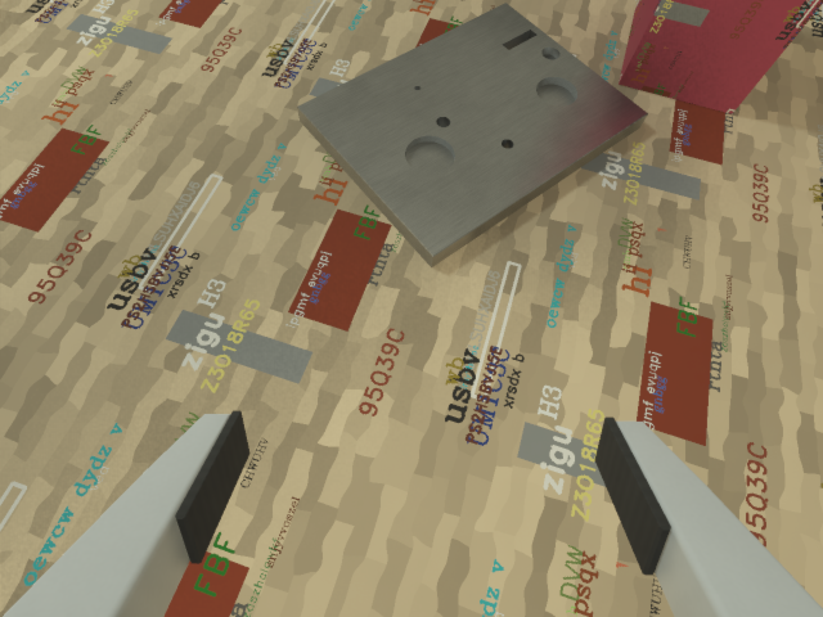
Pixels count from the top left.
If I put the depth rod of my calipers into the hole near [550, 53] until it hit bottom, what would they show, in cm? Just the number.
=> 0.6
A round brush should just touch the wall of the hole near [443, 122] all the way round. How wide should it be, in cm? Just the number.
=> 0.9
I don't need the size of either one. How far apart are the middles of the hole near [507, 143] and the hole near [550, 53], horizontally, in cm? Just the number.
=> 9.1
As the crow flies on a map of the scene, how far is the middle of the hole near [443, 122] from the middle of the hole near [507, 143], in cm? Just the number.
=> 4.2
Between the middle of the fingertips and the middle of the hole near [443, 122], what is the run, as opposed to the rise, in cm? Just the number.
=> 21.2
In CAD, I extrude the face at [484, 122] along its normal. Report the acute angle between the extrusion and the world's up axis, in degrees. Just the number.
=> 0
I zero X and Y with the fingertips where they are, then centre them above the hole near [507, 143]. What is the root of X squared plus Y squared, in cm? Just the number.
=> 20.4
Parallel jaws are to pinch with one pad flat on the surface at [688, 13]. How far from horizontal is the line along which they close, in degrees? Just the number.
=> 0
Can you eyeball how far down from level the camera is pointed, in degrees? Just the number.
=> 65
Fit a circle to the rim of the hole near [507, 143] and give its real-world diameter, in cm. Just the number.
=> 0.8
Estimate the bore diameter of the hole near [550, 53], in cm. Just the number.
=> 1.3
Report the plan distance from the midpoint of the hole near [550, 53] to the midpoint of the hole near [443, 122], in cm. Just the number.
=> 10.1
